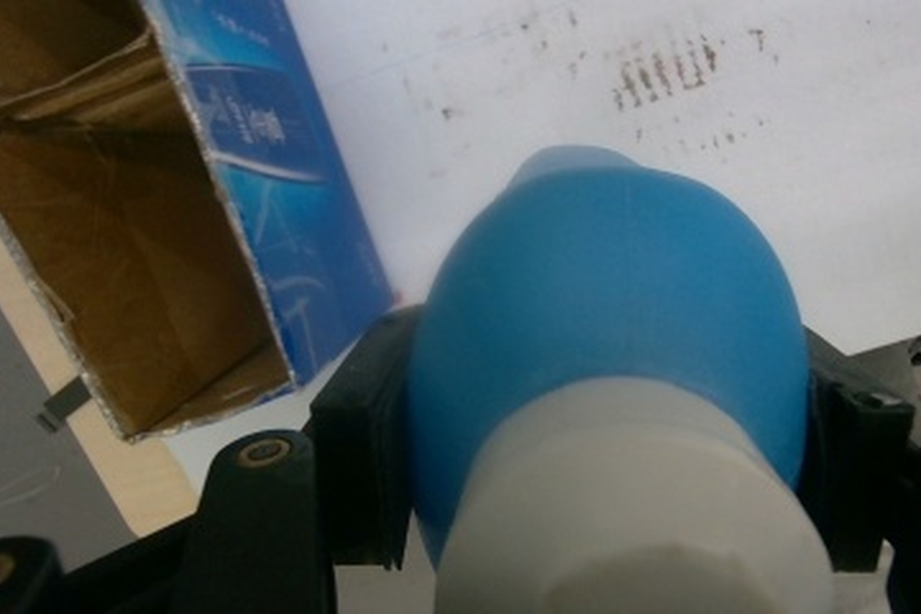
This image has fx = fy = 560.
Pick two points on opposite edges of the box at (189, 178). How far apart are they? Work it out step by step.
Actual span ≈ 17.5 cm
Opposite edges: (9, 245), (325, 128)
Span in the image = √((325 − 9)² + (245 − 128)²) = 337 px
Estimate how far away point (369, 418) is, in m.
0.073
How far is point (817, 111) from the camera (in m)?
0.379
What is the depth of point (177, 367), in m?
0.306
